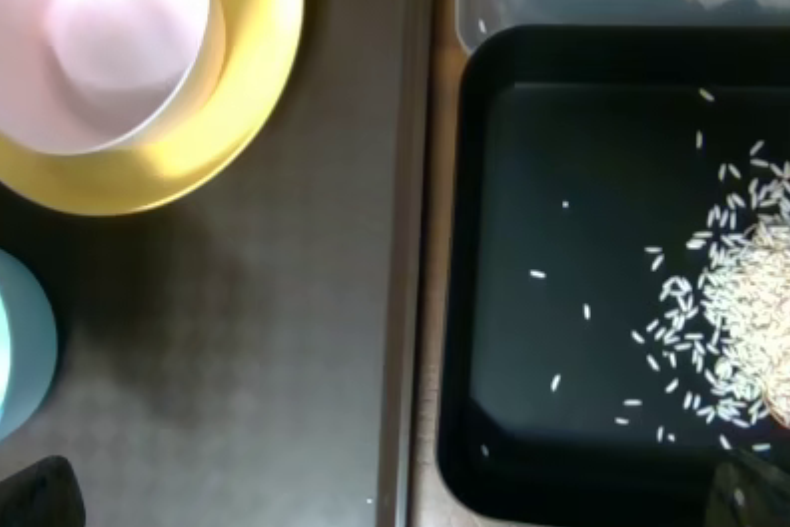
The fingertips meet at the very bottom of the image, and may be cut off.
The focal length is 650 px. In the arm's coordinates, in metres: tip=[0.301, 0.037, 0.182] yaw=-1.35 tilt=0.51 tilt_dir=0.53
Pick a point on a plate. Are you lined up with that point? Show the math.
Plate: at (118, 180)
Going straight down, the gripper lands at: (454, 382)
Error right in the picture ~ -0.158 m
Error up in the picture ~ 0.091 m
Picture right, in the arm's axes = (cos(yaw), sin(yaw)) = (cos(-1.35), sin(-1.35)) = (0.219, -0.976)
Picture up, in the arm's axes = (-sin(yaw), cos(yaw)) = (0.976, 0.219)
Move = error right * picture right + error up * picture up = -0.158 * (0.219, -0.976) + 0.091 * (0.976, 0.219) = (0.054, 0.174) m
Target = tip + move = (0.301, 0.037) + (0.054, 0.174) = (0.355, 0.211) m
Distance to move = sqrt(0.054**2 + 0.174**2) = 0.182 m
Lined up (within 0.02 m)? 0.182 >= 0.02, so no
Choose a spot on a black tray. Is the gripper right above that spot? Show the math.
Black tray: at (583, 110)
Going straight down, the gripper lands at: (454, 382)
Error right in the picture ~ 0.055 m
Error up in the picture ~ 0.116 m
Picture right, in the arm's axes = (cos(yaw), sin(yaw)) = (cos(-1.35), sin(-1.35)) = (0.219, -0.976)
Picture up, in the arm's axes = (-sin(yaw), cos(yaw)) = (0.976, 0.219)
Move = error right * picture right + error up * picture up = 0.055 * (0.219, -0.976) + 0.116 * (0.976, 0.219) = (0.125, -0.028) m
Target = tip + move = (0.301, 0.037) + (0.125, -0.028) = (0.426, 0.009) m
Distance to move = sqrt(0.125**2 + (-0.028)**2) = 0.128 m
Lined up (within 0.02 m)? 0.128 >= 0.02, so no
